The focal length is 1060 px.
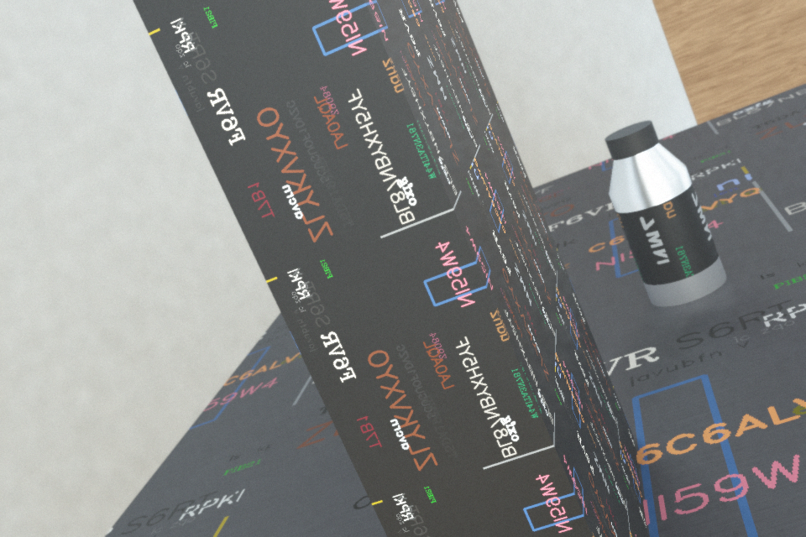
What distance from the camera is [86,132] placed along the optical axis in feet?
10.03

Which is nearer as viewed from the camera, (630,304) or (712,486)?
(712,486)

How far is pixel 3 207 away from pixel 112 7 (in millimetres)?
726

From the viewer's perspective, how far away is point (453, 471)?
300 mm

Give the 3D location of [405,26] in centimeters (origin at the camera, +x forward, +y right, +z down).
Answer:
(31.0, 0.1, -7.1)

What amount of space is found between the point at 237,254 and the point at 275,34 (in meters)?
3.13

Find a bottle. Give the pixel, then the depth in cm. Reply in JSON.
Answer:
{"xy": [662, 218], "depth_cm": 63.0}

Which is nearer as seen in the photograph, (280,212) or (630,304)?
(280,212)

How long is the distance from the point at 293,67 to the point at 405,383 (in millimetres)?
91

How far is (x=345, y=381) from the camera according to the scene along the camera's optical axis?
0.30m

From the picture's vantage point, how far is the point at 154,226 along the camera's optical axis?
316.8 centimetres

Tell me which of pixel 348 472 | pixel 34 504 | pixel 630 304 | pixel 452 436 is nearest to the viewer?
pixel 452 436

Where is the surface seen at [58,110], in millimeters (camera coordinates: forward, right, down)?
(3005, -980, -450)

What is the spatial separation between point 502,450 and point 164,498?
0.46 meters

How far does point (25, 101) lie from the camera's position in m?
2.94

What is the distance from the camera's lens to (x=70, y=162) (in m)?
3.01

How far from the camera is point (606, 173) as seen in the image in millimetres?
1074

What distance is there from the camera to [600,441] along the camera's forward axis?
0.39 metres
